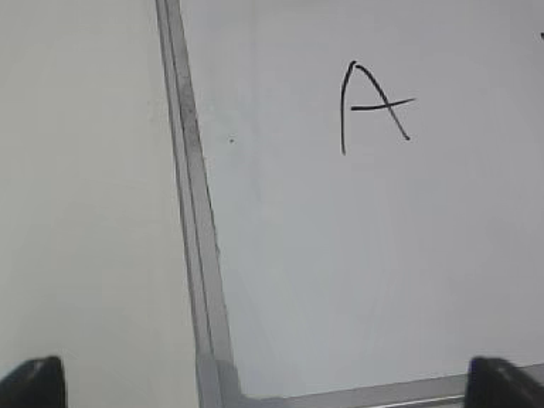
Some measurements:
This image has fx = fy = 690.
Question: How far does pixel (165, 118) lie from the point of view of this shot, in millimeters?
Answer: 485mm.

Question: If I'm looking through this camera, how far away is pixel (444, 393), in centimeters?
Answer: 36cm.

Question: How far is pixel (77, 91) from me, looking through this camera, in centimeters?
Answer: 50cm.

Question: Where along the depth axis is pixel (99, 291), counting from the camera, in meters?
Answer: 0.39m.

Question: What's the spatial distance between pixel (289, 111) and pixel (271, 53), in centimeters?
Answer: 6cm.

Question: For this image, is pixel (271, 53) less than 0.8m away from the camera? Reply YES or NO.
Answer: YES.

